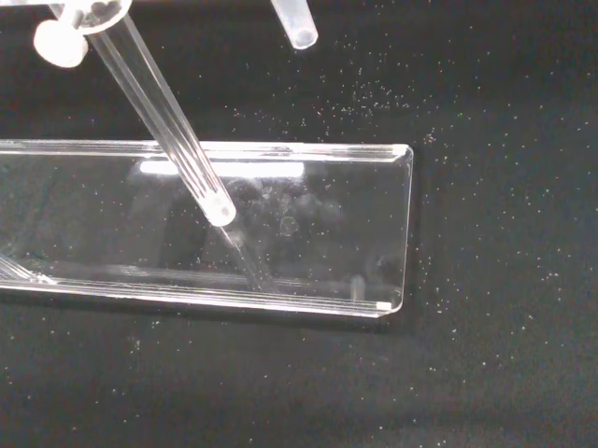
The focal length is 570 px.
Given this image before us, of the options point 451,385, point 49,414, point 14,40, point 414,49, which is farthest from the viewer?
point 14,40

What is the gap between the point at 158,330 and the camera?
290 millimetres

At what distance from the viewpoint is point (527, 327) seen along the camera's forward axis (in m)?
0.260

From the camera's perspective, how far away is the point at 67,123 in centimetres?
37.5

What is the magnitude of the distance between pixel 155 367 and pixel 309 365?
3.01 inches

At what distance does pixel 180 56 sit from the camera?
1.275 ft

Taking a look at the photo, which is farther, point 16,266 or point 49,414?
point 16,266

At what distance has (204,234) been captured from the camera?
0.309m

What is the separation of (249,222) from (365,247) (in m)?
0.065

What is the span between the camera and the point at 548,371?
0.817 feet

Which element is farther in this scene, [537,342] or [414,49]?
[414,49]

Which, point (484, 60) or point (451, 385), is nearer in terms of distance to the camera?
point (451, 385)

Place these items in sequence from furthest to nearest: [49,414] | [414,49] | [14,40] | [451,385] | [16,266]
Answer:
1. [14,40]
2. [414,49]
3. [16,266]
4. [49,414]
5. [451,385]

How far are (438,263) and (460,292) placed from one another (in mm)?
18

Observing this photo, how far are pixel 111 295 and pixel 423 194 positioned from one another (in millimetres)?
174

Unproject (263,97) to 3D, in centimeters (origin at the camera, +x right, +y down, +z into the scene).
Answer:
(-2.3, -8.0, 35.8)

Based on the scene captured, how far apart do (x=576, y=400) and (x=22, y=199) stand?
31.2cm

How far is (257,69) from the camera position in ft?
1.216

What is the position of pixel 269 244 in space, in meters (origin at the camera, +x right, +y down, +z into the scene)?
(-0.017, 0.010, 0.300)

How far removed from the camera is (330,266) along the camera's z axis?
28.7 cm

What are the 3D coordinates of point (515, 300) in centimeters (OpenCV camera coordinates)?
(9.9, 3.5, 26.7)

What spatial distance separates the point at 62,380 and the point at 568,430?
23.4 cm

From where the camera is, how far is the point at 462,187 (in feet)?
0.988
